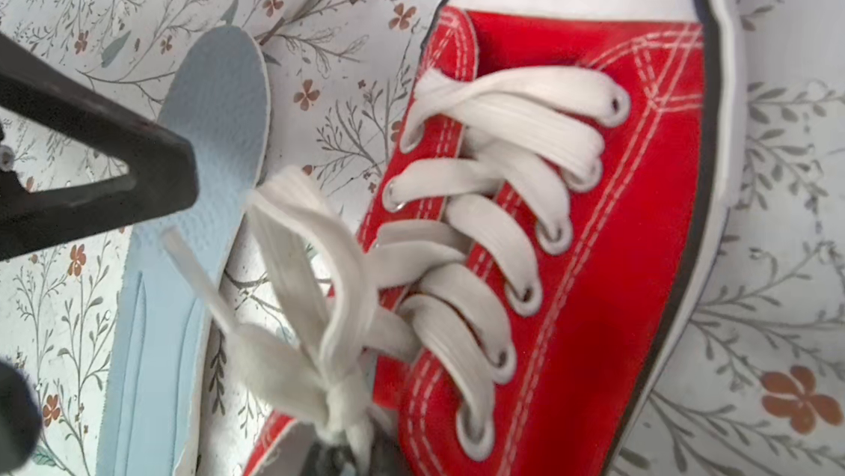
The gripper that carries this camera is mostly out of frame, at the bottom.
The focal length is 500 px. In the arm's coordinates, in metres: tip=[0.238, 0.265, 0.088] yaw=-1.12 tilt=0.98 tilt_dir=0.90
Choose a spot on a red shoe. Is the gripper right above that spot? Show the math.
Red shoe: at (556, 249)
Going straight down, the gripper lands at: (356, 472)
Error right in the picture: about 0.036 m
Error up in the picture: about 0.042 m
Picture right, in the arm's axes = (cos(yaw), sin(yaw)) = (cos(-1.12), sin(-1.12)) = (0.436, -0.900)
Picture up, in the arm's axes = (-sin(yaw), cos(yaw)) = (0.900, 0.436)
Move = error right * picture right + error up * picture up = 0.036 * (0.436, -0.900) + 0.042 * (0.900, 0.436) = (0.053, -0.014) m
Goal = tip + move = (0.238, 0.265) + (0.053, -0.014) = (0.291, 0.251) m
Distance to move = sqrt(0.053^2 + (-0.014)^2) = 0.055 m
Lined up (within 0.02 m)? 0.055 >= 0.02, so no
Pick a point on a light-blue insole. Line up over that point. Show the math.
Light-blue insole: at (217, 103)
Going straight down, the gripper lands at: (356, 472)
Error right in the picture: about -0.122 m
Error up in the picture: about 0.141 m
Picture right, in the arm's axes = (cos(yaw), sin(yaw)) = (cos(-1.12), sin(-1.12)) = (0.436, -0.900)
Picture up, in the arm's axes = (-sin(yaw), cos(yaw)) = (0.900, 0.436)
Move = error right * picture right + error up * picture up = -0.122 * (0.436, -0.900) + 0.141 * (0.900, 0.436) = (0.074, 0.171) m
Goal = tip + move = (0.238, 0.265) + (0.074, 0.171) = (0.312, 0.436) m
Distance to move = sqrt(0.074^2 + 0.171^2) = 0.186 m
Lined up before moving (within 0.02 m)? 0.186 >= 0.02, so no
